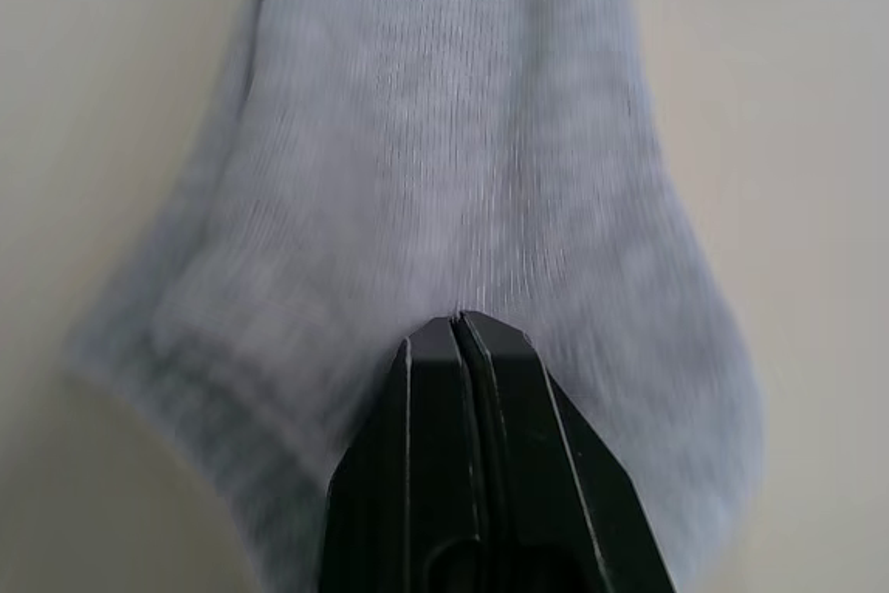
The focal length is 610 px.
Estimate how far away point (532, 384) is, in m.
0.069
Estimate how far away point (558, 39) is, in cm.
11.2
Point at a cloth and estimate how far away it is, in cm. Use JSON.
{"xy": [428, 143], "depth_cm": 10.6}
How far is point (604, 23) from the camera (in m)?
0.113
